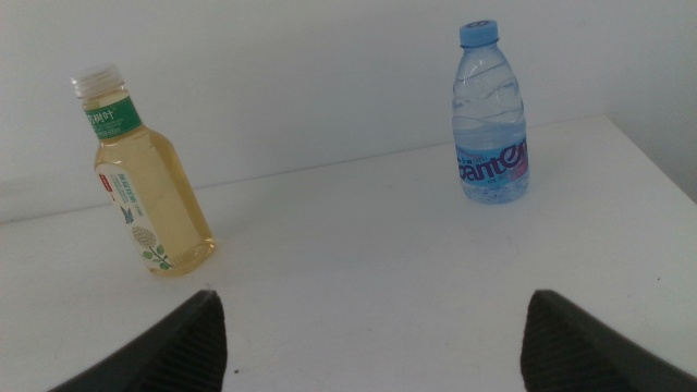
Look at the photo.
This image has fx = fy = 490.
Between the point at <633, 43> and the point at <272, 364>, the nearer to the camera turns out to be the point at <272, 364>.
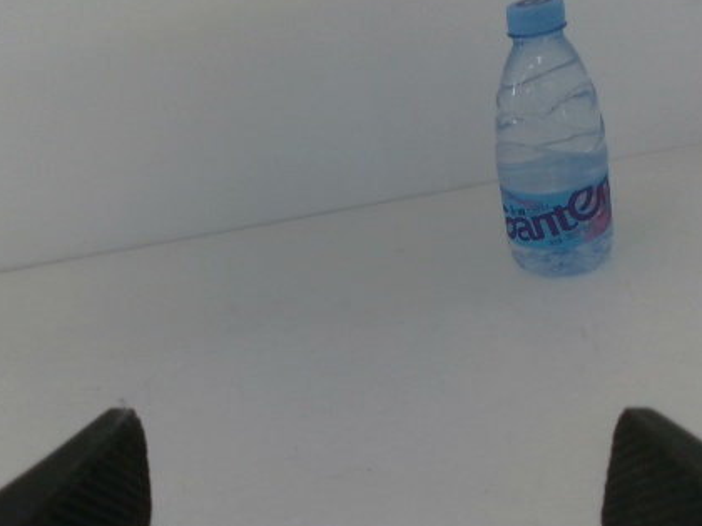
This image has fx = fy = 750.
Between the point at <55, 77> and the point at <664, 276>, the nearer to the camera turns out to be the point at <664, 276>.
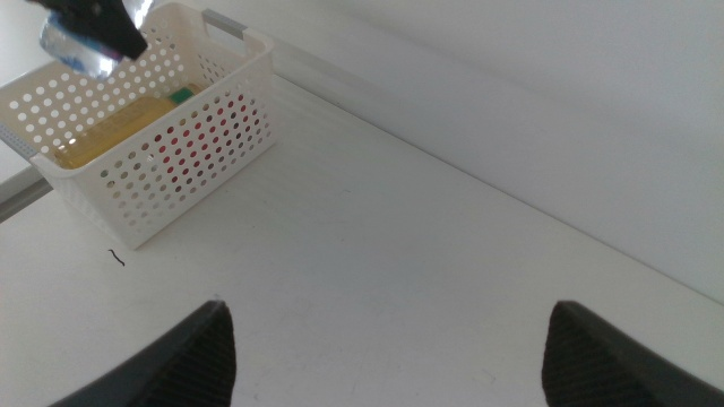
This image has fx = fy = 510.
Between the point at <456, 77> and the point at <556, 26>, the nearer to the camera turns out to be the point at <556, 26>.
